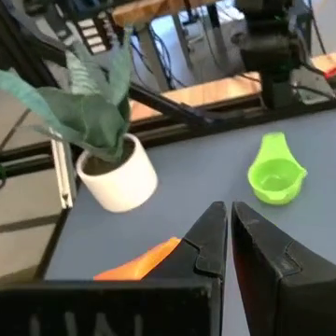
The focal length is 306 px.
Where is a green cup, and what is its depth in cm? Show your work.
Pixel: (275, 175)
Edge pixels: (250, 184), (294, 157)
Size in pixels = √((294 − 250)² + (184 − 157)²) = 52 px
True size ≈ 6.7 cm
Depth = focal length × true size ÷ size in pixels = 306 × 6.7 ÷ 52 = 39.4 cm
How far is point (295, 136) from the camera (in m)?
0.472
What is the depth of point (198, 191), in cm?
44.1
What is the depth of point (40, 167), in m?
0.589
